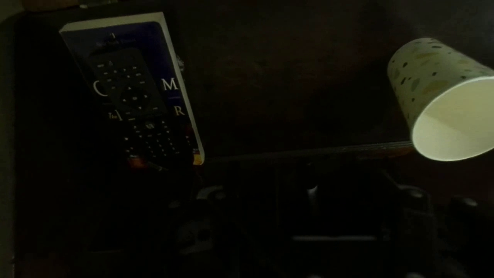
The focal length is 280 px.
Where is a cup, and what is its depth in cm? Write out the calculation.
Location: (418, 74)
Edge pixels: (440, 42), (440, 160)
Apparent size = 160 - 42 = 118 px
True size ≈ 11.6 cm
Depth = focal length * true size / apparent size = 280 * 11.6 / 118 = 27.5 cm
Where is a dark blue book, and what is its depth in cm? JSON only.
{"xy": [156, 46], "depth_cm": 28.4}
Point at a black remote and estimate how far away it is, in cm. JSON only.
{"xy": [129, 83], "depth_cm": 28.3}
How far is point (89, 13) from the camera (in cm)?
29.3
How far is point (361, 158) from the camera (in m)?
0.402
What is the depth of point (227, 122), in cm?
37.8
